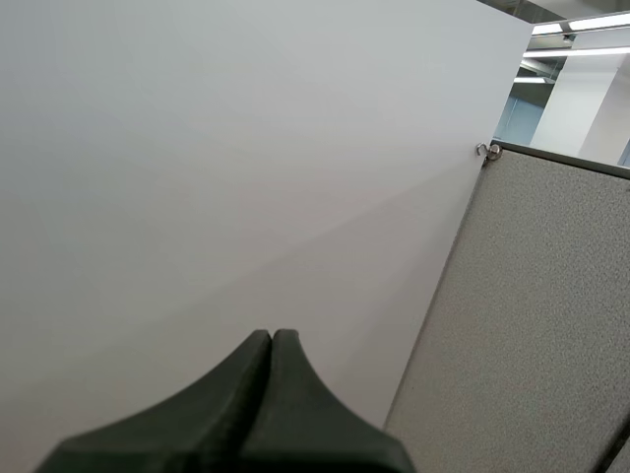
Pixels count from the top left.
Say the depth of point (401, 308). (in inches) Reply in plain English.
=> Roughly 22.6 in from the viewpoint.
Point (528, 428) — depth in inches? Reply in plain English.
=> It's roughly 16.7 in from the lens.
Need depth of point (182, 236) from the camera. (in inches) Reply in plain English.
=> Depth: 17.2 in.
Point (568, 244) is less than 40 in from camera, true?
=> yep
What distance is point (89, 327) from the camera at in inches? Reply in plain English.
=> I'd say 17.6 in.
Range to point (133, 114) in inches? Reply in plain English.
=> 14.7 in.
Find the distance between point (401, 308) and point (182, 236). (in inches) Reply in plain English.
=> About 13.0 in, straight-line.
